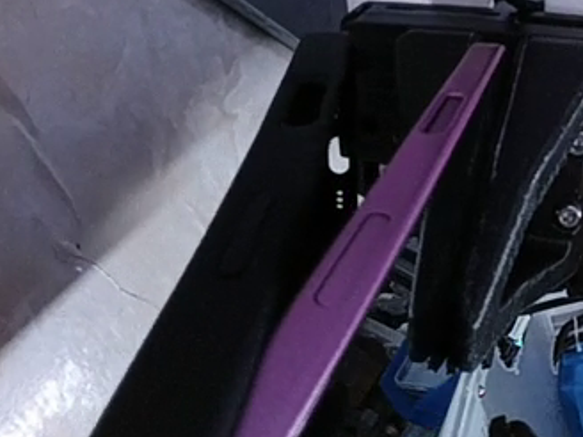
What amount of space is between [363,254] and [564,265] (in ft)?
0.33

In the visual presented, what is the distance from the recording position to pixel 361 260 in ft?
0.23

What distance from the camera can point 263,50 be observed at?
0.952 feet

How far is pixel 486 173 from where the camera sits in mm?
116

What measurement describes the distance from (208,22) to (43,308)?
14.4cm

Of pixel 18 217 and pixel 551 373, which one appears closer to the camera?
pixel 18 217

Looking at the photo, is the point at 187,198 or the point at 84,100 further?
the point at 187,198

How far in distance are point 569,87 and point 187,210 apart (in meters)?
0.14

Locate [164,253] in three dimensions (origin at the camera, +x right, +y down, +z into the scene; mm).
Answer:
(-43, 12, 210)

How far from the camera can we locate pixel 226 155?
251 millimetres

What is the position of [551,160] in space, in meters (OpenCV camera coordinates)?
(0.052, -0.011, 0.119)

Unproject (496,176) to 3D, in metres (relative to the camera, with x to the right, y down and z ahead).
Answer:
(0.039, -0.008, 0.115)

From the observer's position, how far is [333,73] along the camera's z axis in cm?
13.5

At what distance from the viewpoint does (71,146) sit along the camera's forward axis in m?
0.18

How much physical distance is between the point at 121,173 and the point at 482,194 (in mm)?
125

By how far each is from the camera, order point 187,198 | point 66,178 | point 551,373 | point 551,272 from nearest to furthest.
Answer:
point 551,272 < point 66,178 < point 187,198 < point 551,373

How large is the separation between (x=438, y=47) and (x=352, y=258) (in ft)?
0.29

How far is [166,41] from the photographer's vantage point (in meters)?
0.23

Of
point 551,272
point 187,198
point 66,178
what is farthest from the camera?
point 187,198

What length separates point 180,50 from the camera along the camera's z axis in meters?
0.23

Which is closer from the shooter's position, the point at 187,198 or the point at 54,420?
the point at 54,420

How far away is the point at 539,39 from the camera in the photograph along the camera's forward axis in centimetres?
13.4

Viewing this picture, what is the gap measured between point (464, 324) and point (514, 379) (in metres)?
0.51
